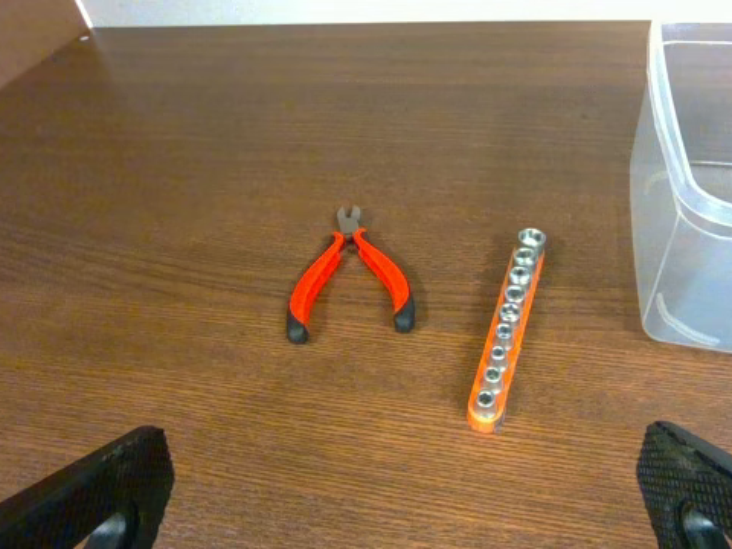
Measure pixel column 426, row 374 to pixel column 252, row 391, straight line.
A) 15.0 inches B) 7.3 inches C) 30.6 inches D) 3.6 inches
D
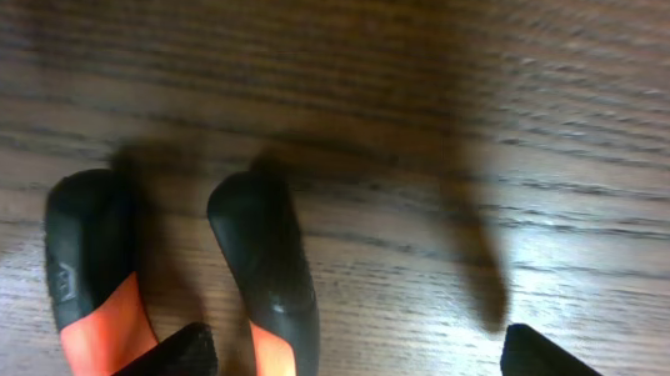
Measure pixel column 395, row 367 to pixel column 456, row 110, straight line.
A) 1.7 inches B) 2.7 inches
B
